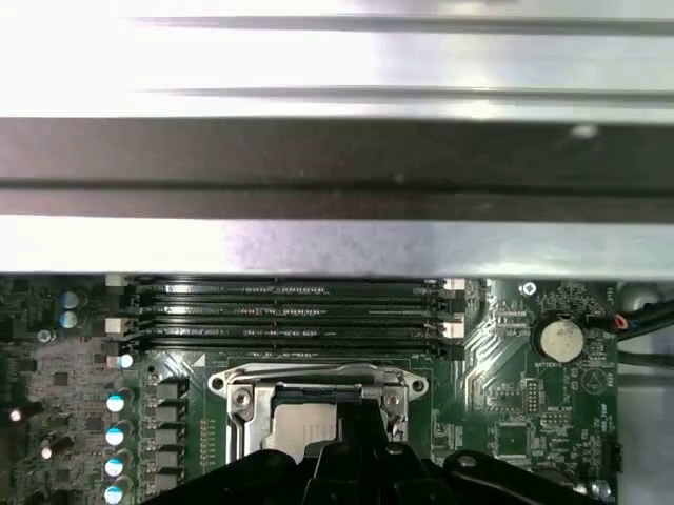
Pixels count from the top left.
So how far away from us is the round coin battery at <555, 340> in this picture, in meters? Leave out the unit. 0.192
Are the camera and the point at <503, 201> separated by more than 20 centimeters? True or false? false
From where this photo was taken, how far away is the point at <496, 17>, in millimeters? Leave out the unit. 223
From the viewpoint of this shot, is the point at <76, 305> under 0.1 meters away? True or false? false
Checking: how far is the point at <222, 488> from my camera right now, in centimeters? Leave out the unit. 9.6
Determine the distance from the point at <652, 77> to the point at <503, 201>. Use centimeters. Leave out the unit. 16.5
